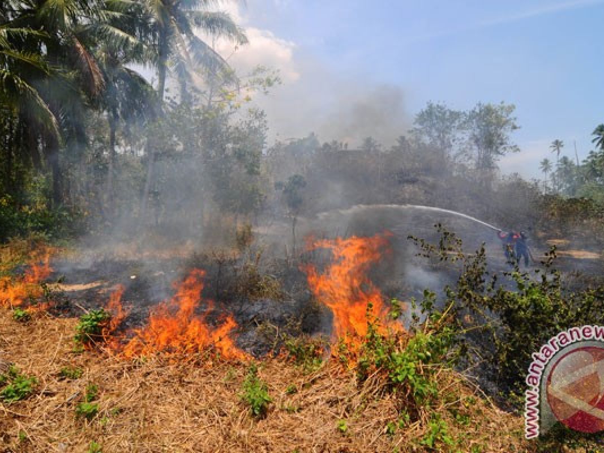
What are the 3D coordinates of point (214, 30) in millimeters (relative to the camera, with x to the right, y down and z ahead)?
(-4154, -9333, 16939)

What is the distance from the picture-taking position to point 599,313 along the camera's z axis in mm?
4450

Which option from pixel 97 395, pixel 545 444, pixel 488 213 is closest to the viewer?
pixel 545 444

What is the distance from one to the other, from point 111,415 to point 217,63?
1725cm

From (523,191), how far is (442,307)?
71.4 ft

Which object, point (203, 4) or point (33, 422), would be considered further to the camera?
point (203, 4)

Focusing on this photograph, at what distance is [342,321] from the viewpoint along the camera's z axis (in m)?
6.01

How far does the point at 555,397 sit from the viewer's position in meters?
3.83

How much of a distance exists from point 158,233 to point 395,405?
14.6 m

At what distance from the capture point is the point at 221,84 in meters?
19.5

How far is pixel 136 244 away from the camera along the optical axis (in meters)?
14.4

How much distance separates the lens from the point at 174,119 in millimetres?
16202

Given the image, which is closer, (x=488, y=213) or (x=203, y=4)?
(x=203, y=4)

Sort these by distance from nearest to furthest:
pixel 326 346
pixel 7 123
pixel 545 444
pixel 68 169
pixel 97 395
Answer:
pixel 545 444
pixel 97 395
pixel 326 346
pixel 7 123
pixel 68 169

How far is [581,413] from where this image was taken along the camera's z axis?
12.3ft

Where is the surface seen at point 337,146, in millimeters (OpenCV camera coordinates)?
(2861, -6470, 28342)

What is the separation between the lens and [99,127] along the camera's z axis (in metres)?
22.4

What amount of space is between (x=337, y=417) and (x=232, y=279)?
4.71 m

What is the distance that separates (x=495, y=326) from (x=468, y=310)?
1.06 metres

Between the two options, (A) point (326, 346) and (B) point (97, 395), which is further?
(A) point (326, 346)

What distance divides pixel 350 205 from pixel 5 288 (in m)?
19.3

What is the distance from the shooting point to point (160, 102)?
16.5 metres

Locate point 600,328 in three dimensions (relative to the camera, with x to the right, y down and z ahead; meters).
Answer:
(3.59, 1.22, 4.09)
